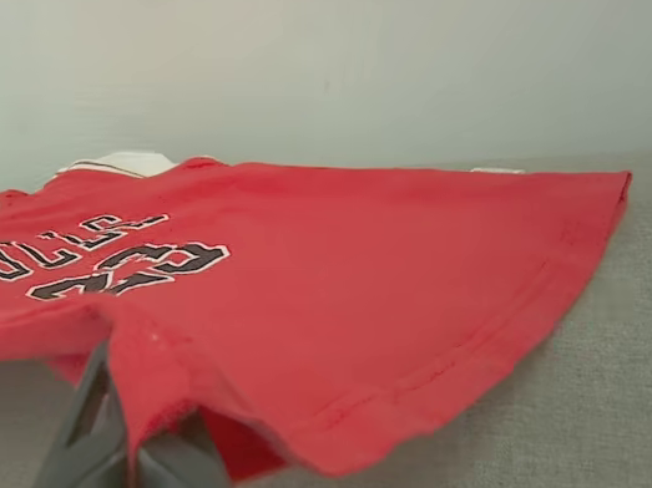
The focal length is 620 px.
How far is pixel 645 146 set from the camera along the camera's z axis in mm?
507

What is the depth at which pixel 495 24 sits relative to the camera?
0.473 metres

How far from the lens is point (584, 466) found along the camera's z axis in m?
0.217

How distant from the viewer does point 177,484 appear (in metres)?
0.068

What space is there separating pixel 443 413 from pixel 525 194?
13.9cm

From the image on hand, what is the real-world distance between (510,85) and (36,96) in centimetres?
42.1

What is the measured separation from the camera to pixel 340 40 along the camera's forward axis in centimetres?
49.6

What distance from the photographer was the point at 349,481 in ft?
0.721

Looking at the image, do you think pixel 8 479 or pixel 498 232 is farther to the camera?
pixel 498 232

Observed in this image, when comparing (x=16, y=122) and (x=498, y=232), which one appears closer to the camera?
(x=498, y=232)

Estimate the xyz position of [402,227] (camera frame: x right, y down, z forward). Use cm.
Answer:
(3.4, -0.8, 31.9)

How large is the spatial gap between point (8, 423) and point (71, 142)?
0.415 m

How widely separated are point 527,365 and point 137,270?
16.9cm

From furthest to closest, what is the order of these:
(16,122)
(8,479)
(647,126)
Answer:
(16,122) → (647,126) → (8,479)

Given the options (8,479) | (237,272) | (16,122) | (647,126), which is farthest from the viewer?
(16,122)

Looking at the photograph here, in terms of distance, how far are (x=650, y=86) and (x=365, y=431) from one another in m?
0.371

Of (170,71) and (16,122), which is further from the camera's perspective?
(16,122)

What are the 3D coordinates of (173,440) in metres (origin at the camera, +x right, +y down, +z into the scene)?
(-0.019, 0.025, 0.076)

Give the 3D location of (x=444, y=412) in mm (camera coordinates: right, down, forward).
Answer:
(40, 59, 229)

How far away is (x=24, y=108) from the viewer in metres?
0.590

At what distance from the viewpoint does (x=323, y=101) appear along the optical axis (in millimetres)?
530

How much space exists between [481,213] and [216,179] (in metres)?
0.154

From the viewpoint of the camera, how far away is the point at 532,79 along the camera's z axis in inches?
19.33
